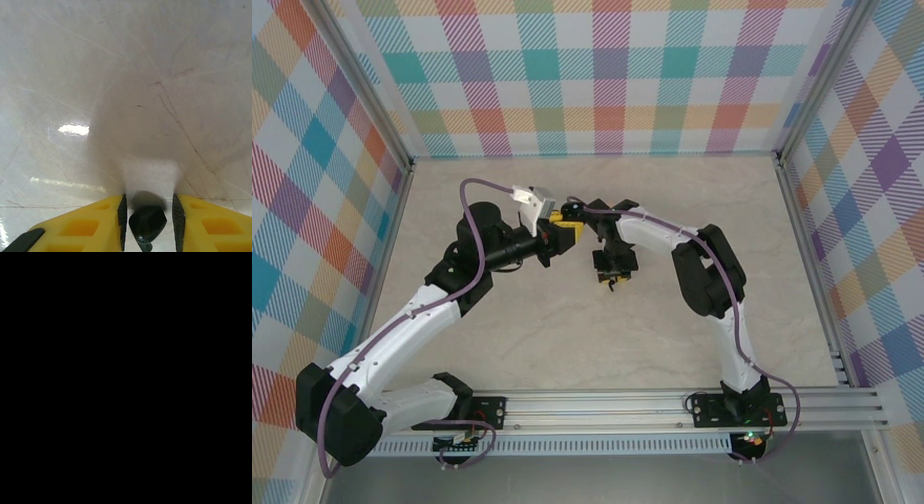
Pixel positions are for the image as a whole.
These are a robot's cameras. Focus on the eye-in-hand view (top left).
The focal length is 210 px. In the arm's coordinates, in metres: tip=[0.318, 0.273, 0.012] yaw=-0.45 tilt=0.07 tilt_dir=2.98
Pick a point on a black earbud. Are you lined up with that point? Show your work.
Black earbud: pixel (147, 222)
Where the gripper would land: (149, 205)
Error right in the image ~ 0.000 m
Error up in the image ~ -0.004 m
Image right, in the arm's axes = (cos(yaw), sin(yaw)) = (cos(-0.45), sin(-0.45)) = (0.900, -0.435)
Image up, in the arm's axes = (-sin(yaw), cos(yaw)) = (0.435, 0.900)
Move = error right * image right + error up * image up = 0.000 * (0.900, -0.435) + (-0.004) * (0.435, 0.900) = (-0.002, -0.004) m
Target = tip + move = (0.318, 0.273) + (-0.002, -0.004) = (0.316, 0.269) m
Length of the move = sqrt((-0.002)**2 + (-0.004)**2) = 0.004 m
Lined up (within 0.02 m)? 0.004 < 0.02, so yes
